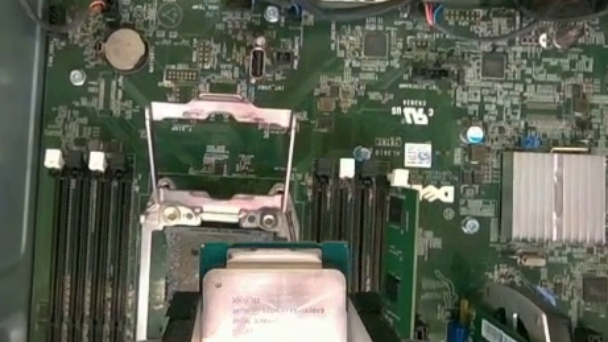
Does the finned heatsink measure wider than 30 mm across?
yes
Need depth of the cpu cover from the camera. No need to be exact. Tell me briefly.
Depth: 255 mm.
